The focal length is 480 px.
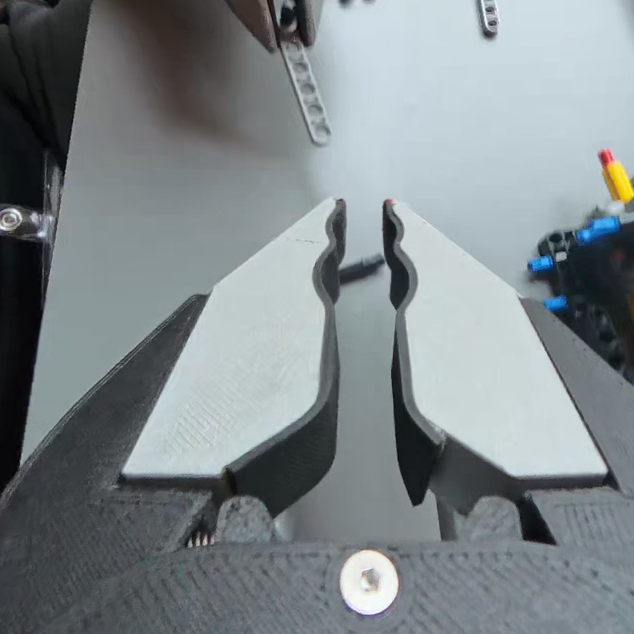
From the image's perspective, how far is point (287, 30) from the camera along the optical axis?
0.155 metres

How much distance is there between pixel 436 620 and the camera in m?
0.051

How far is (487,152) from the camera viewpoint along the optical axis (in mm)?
188

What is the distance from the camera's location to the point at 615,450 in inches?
2.63

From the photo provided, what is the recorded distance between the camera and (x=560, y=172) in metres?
0.185

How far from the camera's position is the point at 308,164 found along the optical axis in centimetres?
19.1

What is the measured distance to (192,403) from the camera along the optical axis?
0.257 ft

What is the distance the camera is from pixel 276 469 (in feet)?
0.237

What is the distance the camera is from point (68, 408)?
17.7cm

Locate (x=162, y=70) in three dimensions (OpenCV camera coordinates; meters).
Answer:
(-0.065, -0.108, 0.202)
